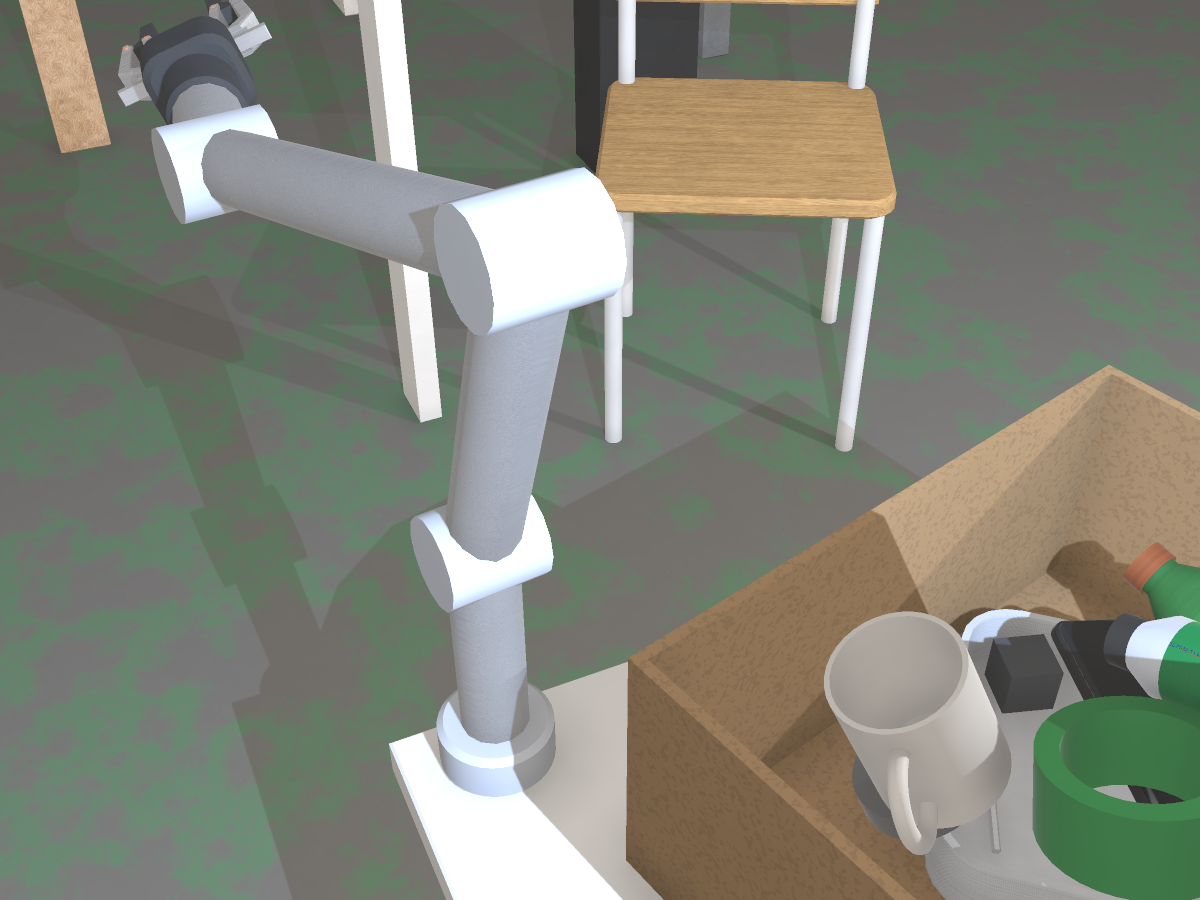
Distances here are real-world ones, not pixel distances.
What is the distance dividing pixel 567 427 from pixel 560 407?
5.7cm

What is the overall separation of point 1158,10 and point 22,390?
3072 mm

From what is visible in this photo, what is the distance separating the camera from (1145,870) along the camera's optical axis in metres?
0.639

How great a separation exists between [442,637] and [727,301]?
985 millimetres

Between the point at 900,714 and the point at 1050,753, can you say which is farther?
the point at 900,714

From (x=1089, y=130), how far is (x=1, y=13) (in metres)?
2.885

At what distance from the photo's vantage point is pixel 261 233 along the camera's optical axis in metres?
2.801

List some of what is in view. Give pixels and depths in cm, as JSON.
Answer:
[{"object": "bottle", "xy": [1158, 655], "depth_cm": 70.8}, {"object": "block", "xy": [1023, 673], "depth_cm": 84.1}]

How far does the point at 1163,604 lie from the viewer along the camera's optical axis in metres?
0.798

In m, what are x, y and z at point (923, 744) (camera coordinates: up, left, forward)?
(-0.145, -0.159, 0.671)

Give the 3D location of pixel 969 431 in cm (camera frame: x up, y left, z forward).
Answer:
(3.1, -61.7, 227.2)

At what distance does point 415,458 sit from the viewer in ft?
7.300

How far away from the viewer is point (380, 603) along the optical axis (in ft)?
6.451

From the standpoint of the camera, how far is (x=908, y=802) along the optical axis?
661 millimetres

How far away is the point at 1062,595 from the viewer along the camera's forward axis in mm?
945

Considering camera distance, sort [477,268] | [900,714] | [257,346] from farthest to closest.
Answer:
[257,346] > [900,714] > [477,268]

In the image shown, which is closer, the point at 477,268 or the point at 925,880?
the point at 477,268

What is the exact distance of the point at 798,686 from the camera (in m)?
0.799
